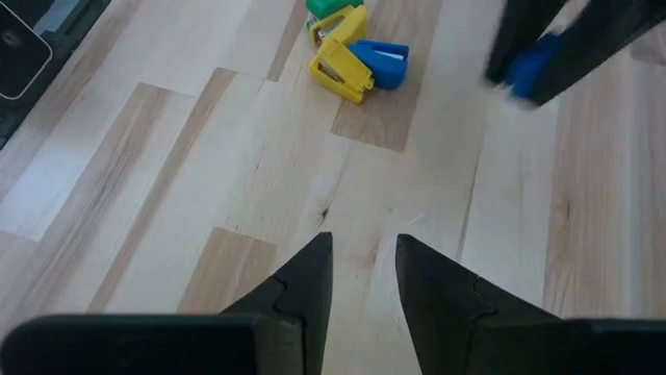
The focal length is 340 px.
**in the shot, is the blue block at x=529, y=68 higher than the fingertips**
Yes.

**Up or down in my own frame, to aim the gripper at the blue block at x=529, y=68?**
The gripper should go up.

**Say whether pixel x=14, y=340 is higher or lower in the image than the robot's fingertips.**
Pixel x=14, y=340 is lower in the image.

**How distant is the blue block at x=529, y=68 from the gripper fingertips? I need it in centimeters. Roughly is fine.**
Around 10 cm, I'd say.

